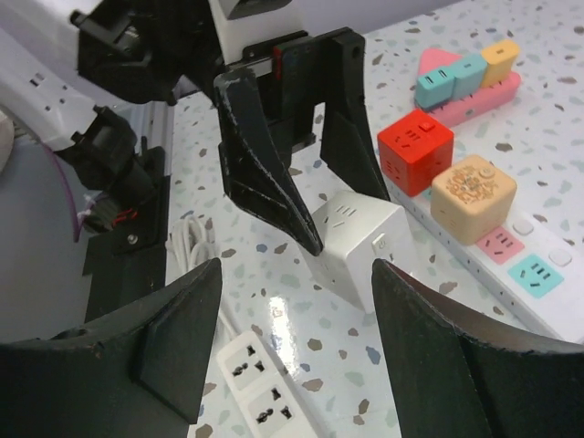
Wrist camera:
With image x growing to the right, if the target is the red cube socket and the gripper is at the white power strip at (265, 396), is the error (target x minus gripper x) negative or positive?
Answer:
Positive.
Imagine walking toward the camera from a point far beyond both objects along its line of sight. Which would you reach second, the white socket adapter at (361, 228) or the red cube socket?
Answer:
The white socket adapter.
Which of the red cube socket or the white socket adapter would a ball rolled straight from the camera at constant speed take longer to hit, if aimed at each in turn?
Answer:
The red cube socket.
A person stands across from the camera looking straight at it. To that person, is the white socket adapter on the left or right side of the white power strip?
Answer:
Left.
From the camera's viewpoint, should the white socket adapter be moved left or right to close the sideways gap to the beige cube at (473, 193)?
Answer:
Right.
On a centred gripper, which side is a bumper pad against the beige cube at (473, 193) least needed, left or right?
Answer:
Left.
